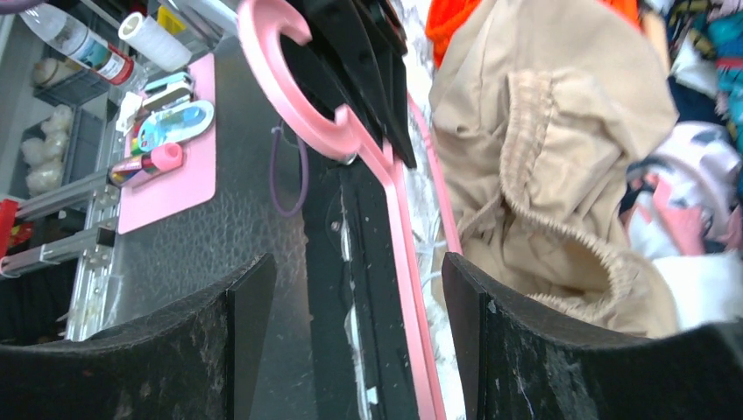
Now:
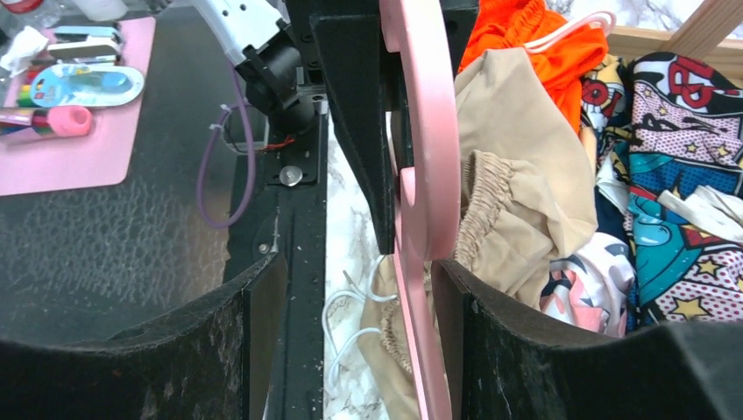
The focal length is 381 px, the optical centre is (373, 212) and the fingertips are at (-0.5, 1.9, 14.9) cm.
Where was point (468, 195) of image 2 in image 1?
[508, 119]
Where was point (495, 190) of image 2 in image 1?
[538, 106]
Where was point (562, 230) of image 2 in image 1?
[626, 130]
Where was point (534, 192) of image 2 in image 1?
[581, 96]
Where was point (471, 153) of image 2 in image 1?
[505, 75]
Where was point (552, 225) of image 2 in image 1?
[613, 127]
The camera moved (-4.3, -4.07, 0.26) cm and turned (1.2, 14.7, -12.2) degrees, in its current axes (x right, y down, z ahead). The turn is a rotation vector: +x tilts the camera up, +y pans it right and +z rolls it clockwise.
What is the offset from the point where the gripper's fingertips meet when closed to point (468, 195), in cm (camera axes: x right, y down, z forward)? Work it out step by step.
Same point in image 1: (508, 119)
Lens distortion: small
With the camera's turn undone = (508, 119) rotated by (-1.2, -14.7, 12.2) degrees = (420, 151)
Disparity in x = 420 - 468 = -48 px
Pixels from centre = 420 - 373 = 47 px
Depth = (focal length · move right - pixels from centre · move ahead) / disparity = (381 · (-4.3) - 47 · 0.26) / (-48) = (-1638.3 - 12.22) / (-48) = -1650.52 / (-48) = 34.4 cm
Right of the camera = (x - centre x) · depth / focal length = (468 - 373) · 34.4 / 381 = 8.6 cm
Down from the camera = (y - centre y) · depth / focal length = (195 - 212) · 34.4 / 381 = -1.5 cm
From the fingertips = (right, down, depth) - fingertips = (8.6, -1.5, 34.4) - (-0.5, 1.9, 14.9) = (9.1, -3.4, 19.5) cm
If I closed now, would that point be between the fingertips? no
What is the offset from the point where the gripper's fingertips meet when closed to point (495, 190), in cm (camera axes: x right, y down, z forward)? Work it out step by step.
Same point in image 1: (538, 106)
Lens distortion: small
With the camera's turn undone = (538, 106) rotated by (-1.2, -14.7, 12.2) degrees = (447, 147)
Disparity in x = 447 - 495 = -48 px
Pixels from centre = 447 - 373 = 74 px
Depth = (focal length · move right - pixels from centre · move ahead) / disparity = (381 · (-4.3) - 74 · 0.26) / (-48) = (-1638.3 - 19.24) / (-48) = -1657.54 / (-48) = 34.5 cm
Right of the camera = (x - centre x) · depth / focal length = (495 - 373) · 34.5 / 381 = 11.0 cm
Down from the camera = (y - centre y) · depth / focal length = (190 - 212) · 34.5 / 381 = -2.0 cm
From the fingertips = (right, down, depth) - fingertips = (11.0, -2.0, 34.5) - (-0.5, 1.9, 14.9) = (11.5, -3.9, 19.6) cm
If I closed now, would that point be between the fingertips? no
